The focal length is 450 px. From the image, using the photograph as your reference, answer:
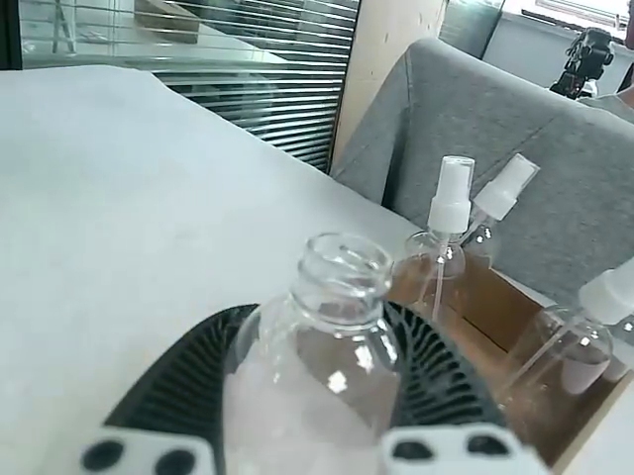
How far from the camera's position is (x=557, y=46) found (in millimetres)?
1931

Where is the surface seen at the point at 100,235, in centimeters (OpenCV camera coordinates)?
(-17.2, -0.2, 34.2)

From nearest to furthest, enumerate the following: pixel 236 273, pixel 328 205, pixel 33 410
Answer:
pixel 33 410 < pixel 236 273 < pixel 328 205

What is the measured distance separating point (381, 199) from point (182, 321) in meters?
0.30

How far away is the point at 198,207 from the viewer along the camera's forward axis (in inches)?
16.28

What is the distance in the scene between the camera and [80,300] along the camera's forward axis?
0.931 ft

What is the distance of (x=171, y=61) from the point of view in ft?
2.88

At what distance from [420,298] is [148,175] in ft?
0.98

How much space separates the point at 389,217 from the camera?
1.666ft

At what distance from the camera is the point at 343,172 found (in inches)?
21.69

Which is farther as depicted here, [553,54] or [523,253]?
[553,54]

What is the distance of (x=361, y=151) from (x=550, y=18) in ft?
6.31

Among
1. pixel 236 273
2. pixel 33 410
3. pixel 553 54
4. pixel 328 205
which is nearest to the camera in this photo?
pixel 33 410

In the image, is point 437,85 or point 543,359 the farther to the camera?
point 437,85

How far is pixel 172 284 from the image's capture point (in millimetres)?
319

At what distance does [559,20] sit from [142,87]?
77.88 inches

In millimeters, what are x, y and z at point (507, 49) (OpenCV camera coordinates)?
(819, -849, 2023)

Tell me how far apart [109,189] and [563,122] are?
0.39 m

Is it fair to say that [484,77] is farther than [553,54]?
No

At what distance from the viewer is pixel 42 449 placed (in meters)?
0.20

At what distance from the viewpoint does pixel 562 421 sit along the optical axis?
241 mm

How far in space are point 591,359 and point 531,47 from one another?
2.12 meters

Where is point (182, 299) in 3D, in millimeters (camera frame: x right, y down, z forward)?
(-99, 43, 309)
